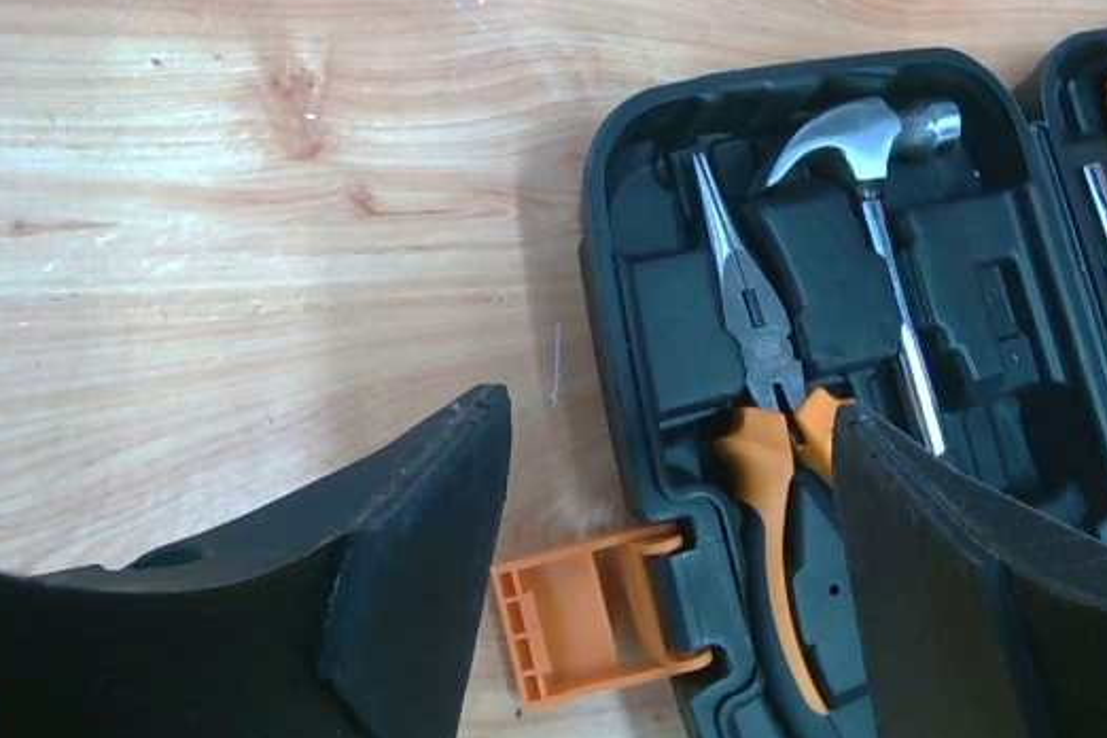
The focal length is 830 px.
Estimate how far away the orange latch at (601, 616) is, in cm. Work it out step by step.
Real span ≈ 3.6 cm
Opposite edges: (583, 541), (618, 687)
Span in pixels = √((618 - 583)² + (687 - 541)²) = 150 px
Distance = focal length · real span / span in pixels = 830 · 3.6 / 150 = 19.9 cm
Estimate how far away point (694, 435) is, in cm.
21.2
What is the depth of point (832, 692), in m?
0.21
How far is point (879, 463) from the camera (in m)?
0.12
